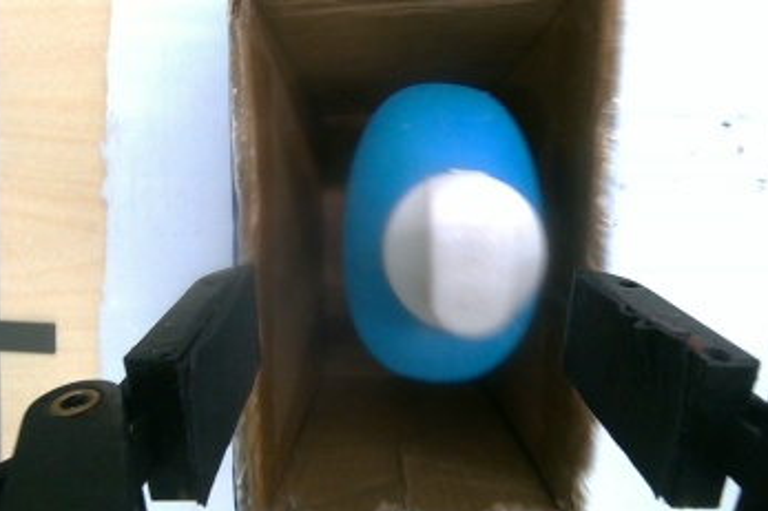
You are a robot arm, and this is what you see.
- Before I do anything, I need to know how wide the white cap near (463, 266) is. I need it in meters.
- 0.034 m
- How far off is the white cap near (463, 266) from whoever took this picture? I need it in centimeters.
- 9.7 cm
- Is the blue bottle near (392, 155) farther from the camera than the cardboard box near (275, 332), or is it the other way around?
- The cardboard box
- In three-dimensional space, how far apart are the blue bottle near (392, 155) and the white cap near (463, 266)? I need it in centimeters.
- 4.1 cm
